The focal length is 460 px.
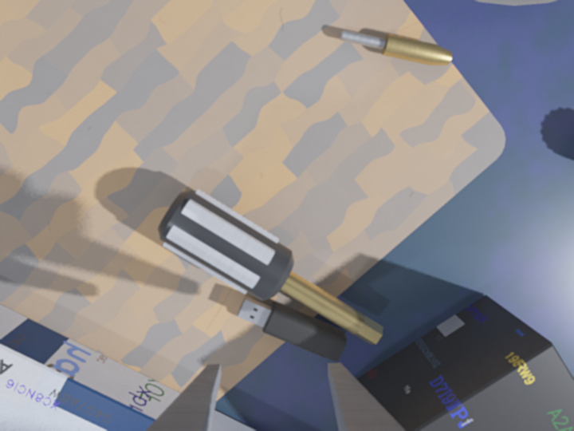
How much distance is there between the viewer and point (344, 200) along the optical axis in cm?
19.5

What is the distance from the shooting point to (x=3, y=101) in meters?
0.182

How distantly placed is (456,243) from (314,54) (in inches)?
3.99

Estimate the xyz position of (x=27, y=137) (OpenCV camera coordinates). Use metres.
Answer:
(-0.104, -0.031, 0.185)

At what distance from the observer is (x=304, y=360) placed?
20.9 centimetres

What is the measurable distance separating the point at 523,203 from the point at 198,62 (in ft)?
0.494

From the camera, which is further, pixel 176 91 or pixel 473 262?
pixel 473 262

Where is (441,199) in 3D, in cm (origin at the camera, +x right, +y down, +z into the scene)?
(6.6, -0.7, 19.7)

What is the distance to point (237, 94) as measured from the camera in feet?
0.608

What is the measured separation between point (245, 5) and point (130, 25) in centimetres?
4.5

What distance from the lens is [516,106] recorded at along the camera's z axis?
194 millimetres

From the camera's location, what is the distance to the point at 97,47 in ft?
0.590

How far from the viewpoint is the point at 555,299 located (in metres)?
0.209

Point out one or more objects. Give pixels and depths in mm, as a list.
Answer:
- screwdriver (249, 258): 173 mm
- plug (295, 328): 190 mm

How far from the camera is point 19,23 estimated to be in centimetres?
17.7

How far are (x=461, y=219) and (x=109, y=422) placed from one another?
0.550 ft

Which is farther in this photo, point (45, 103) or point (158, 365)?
point (158, 365)
